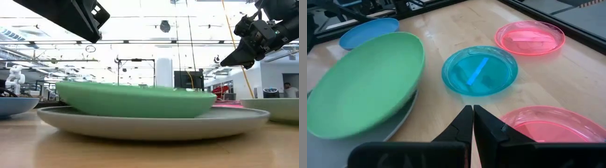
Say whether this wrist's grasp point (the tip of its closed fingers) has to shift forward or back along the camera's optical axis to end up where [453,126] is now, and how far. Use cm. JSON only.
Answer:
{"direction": "back", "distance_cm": 3.7}

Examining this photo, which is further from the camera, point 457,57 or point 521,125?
point 457,57

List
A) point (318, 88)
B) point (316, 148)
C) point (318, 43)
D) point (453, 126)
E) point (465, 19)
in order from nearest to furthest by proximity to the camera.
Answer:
point (453, 126)
point (316, 148)
point (318, 88)
point (465, 19)
point (318, 43)

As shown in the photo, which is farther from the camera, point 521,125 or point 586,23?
point 586,23

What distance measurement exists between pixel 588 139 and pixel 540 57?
0.616ft

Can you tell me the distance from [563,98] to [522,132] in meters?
0.099

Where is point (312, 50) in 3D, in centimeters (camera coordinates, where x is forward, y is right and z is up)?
(54.1, -52.1, 12.6)

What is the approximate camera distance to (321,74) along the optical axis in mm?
420

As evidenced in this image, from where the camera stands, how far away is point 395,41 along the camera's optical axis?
0.333 metres

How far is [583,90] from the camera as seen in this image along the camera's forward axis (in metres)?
0.256

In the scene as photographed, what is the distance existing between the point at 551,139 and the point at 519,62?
0.574ft

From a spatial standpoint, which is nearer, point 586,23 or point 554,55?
point 554,55

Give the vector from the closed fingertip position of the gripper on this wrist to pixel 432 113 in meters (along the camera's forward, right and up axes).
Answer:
(0.162, -0.054, -0.032)

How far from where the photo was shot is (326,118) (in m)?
0.260

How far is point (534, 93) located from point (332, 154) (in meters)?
0.348

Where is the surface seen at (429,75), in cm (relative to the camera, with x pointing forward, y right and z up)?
(34.3, -6.2, 2.1)

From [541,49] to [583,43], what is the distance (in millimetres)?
89

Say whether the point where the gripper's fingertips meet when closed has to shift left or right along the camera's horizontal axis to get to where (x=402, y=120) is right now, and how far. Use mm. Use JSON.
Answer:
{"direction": "left", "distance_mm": 100}

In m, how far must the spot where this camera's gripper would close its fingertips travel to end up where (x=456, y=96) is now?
0.180

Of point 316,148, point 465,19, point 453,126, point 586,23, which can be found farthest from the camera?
point 586,23

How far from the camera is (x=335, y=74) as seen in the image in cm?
32.3

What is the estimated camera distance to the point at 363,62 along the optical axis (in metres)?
0.343

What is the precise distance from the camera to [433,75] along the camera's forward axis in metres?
0.341

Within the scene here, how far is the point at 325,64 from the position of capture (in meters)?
0.457

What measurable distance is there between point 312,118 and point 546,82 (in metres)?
0.416

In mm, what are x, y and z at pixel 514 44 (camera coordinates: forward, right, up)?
(375, 143, 101)

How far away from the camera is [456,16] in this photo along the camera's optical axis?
1.789 ft
